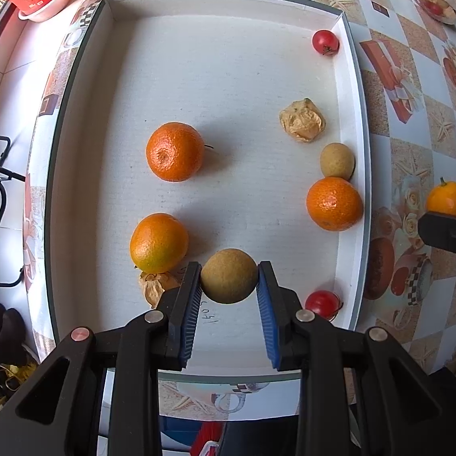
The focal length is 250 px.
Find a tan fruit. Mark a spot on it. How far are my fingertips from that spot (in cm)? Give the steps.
Where the fingertips would meet: at (227, 272), depth: about 13.1 cm
Tan fruit: at (230, 275), depth: about 10.4 cm
Forward = object depth - fingertip depth = 10.4 - 13.1 = -2.7 cm
Right of the fingertips: about 0.1 cm
Down from the fingertips: about -0.6 cm
Distance = sqrt(forward^2 + right^2 + down^2) = sqrt((-2.7)^2 + 0.1^2 + (-0.6)^2) = 2.8 cm
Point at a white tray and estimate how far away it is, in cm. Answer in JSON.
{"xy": [217, 61], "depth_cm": 17.0}
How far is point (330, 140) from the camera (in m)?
0.175
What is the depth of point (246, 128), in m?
0.169
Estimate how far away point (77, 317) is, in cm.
15.6
